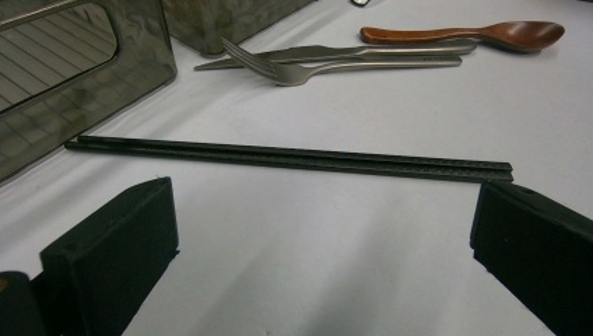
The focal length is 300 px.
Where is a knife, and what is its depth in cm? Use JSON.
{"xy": [458, 46], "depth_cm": 25.2}
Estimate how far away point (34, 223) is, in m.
0.133
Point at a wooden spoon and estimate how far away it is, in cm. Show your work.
Position in the image: (526, 37)
Edges: (361, 36), (560, 36)
Size in pixels = 560 - 361 = 199 px
Physical size ≈ 17.4 cm
Depth = focal length · physical size / size in pixels = 300 · 17.4 / 199 = 26.2 cm
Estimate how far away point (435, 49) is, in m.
0.248
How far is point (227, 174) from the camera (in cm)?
15.9
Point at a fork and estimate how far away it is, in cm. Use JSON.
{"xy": [291, 74], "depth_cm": 21.0}
